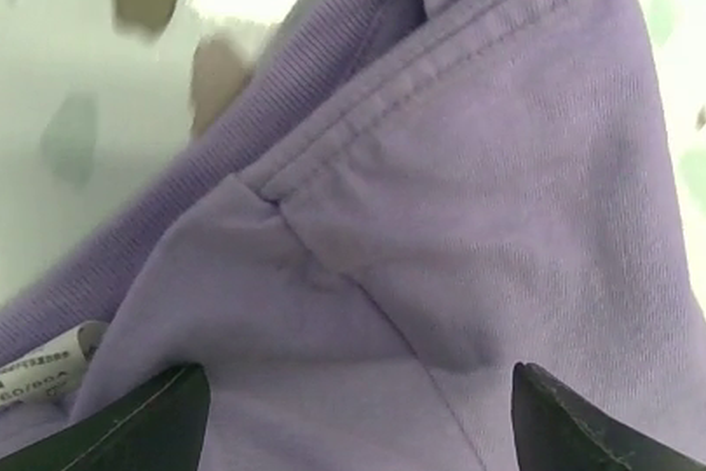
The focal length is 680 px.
1. can u tell if the white label at [46, 374] is left or right of gripper
left
2. Robot, is the purple t-shirt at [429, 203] under 0.02 m from your finger tips? Answer yes or no.
no
